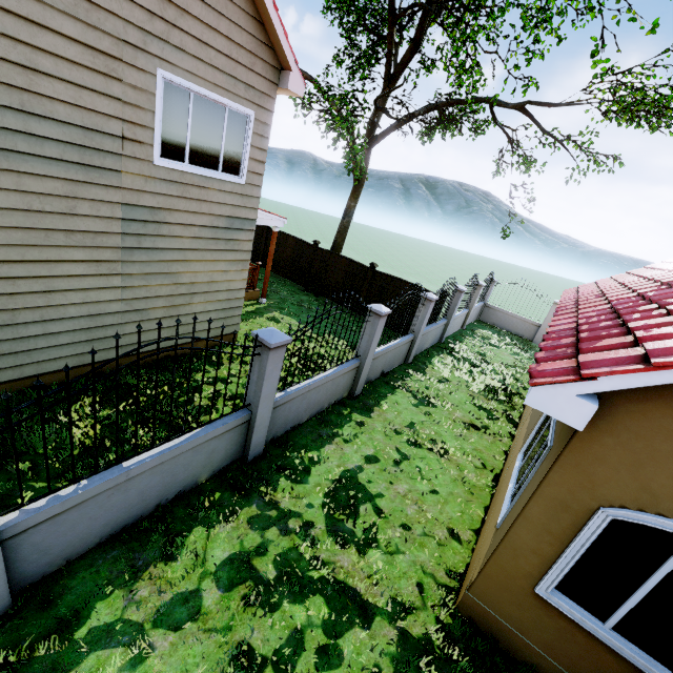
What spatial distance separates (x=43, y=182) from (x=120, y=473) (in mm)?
4265

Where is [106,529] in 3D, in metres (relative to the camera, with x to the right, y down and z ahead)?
(-2.74, 2.30, 4.02)

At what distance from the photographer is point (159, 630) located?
3461mm

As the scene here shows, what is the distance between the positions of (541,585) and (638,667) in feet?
3.14

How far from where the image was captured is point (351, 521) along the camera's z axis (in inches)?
205

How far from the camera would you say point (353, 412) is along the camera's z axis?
25.6ft

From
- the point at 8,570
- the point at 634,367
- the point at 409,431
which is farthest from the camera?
the point at 409,431

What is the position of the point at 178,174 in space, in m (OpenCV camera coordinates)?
(-2.92, -3.00, 6.22)

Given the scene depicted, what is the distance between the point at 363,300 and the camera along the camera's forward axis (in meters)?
14.0

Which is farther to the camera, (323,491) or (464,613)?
(323,491)

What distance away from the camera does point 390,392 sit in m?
9.06

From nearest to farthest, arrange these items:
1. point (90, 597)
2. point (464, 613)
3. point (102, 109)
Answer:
point (90, 597) < point (464, 613) < point (102, 109)

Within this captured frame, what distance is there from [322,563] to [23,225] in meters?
6.31

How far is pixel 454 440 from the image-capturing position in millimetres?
7852

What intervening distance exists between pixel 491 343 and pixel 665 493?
43.9ft

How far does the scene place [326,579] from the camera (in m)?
4.32

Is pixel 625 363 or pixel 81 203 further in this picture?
pixel 81 203

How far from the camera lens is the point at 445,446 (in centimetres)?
749

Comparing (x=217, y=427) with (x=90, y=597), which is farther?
(x=217, y=427)

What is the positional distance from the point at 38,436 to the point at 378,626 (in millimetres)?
5492

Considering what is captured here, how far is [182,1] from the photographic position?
17.0 feet

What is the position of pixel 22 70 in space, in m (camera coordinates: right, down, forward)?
(-3.94, -3.33, 4.22)

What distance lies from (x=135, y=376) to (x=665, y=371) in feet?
25.9
